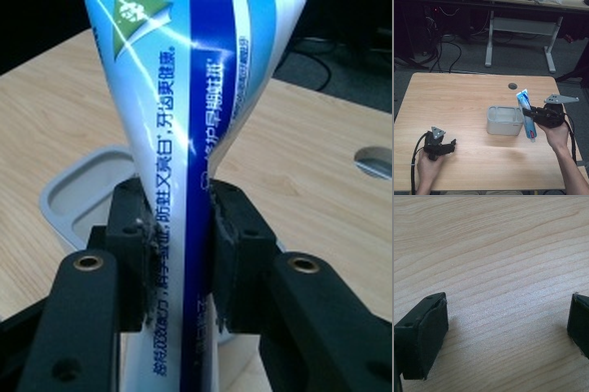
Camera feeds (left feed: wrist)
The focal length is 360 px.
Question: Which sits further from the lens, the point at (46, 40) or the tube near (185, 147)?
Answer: point at (46, 40)

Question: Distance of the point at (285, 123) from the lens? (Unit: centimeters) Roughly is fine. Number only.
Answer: 43

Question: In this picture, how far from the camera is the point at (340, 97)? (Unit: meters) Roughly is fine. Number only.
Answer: 1.55

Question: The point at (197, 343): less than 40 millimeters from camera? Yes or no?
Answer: No

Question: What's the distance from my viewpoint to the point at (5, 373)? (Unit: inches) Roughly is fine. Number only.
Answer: 2

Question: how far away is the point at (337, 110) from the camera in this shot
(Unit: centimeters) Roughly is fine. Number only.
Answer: 45

